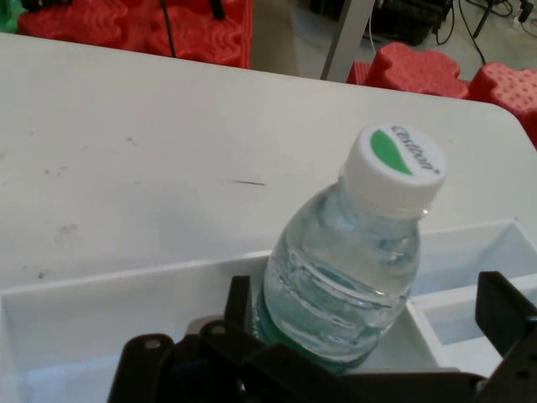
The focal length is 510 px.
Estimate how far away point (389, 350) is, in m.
0.28
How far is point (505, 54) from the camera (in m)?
1.87
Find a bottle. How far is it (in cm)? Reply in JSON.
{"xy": [348, 268], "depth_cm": 18.6}
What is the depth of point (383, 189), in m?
0.17
